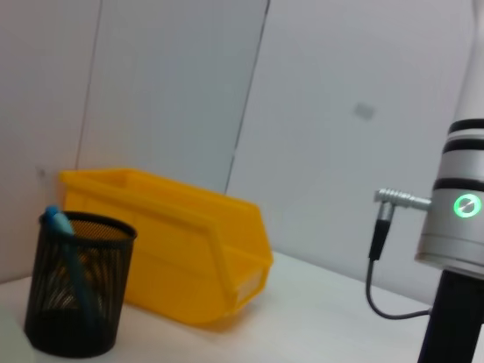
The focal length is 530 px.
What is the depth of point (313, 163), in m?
0.89
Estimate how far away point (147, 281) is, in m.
0.55
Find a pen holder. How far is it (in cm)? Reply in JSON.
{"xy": [79, 276], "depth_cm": 42.4}
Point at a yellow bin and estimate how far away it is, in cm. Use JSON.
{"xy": [202, 260], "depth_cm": 52.0}
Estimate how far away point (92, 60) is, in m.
0.58
